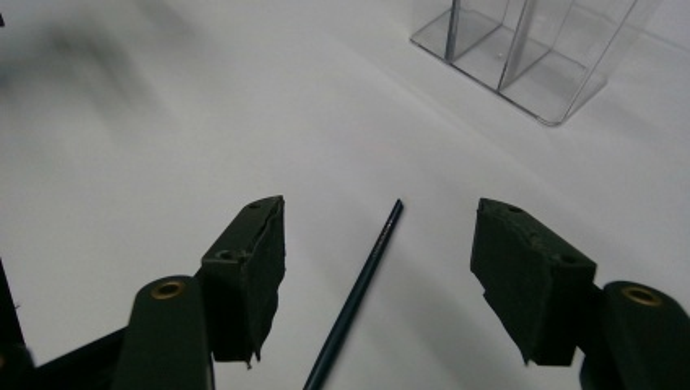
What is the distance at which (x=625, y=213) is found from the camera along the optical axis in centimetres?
18.2

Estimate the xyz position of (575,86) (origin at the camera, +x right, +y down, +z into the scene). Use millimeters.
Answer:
(143, -67, 218)

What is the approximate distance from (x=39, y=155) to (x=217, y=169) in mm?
160

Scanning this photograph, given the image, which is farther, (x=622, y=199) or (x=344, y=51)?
(x=344, y=51)

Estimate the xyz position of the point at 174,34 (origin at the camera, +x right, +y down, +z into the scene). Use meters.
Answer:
(-0.159, -0.150, 0.328)

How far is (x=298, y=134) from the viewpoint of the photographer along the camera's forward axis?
245 millimetres

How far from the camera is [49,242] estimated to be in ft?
0.776

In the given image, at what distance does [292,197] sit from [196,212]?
2.54 inches

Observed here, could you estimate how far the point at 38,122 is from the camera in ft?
0.979

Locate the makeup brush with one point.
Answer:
(358, 296)

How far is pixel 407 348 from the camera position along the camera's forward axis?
16.9cm

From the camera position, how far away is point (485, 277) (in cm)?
9.2

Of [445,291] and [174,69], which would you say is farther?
[174,69]

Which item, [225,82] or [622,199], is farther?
[225,82]

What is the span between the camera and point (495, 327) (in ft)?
0.547

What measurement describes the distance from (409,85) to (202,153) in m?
0.154

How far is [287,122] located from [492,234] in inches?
7.50

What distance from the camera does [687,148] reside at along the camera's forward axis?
0.195 meters
